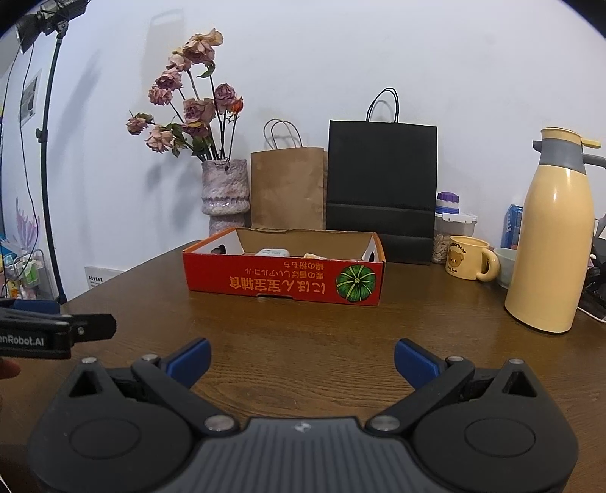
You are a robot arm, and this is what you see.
the spot at pixel (x=436, y=242) distance from viewpoint (inches) ... 24
depth to the spot at pixel (x=120, y=81) (inches) ... 30
camera depth of the spot at pixel (x=260, y=308) (inches) ... 16
the spot at pixel (x=363, y=235) distance from viewpoint (inches) ... 24
the spot at pixel (x=233, y=373) depth (inches) ... 11
